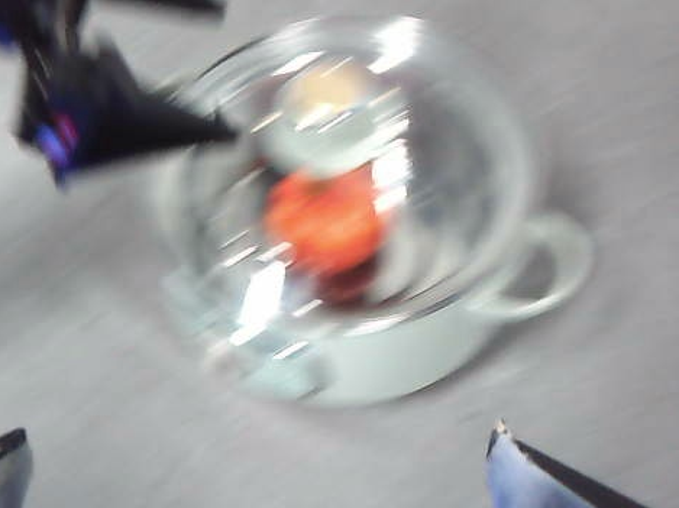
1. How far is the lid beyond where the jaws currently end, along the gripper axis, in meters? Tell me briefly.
About 0.319 meters.
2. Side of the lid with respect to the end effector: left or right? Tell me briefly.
I'm going with right.
